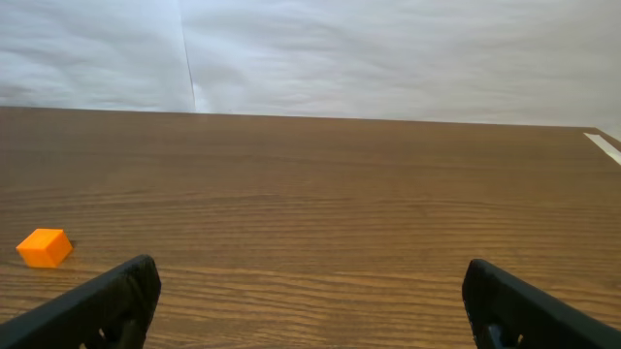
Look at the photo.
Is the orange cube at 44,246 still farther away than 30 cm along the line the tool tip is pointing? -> no
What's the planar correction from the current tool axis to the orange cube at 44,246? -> left by 25.1 cm, down by 12.3 cm
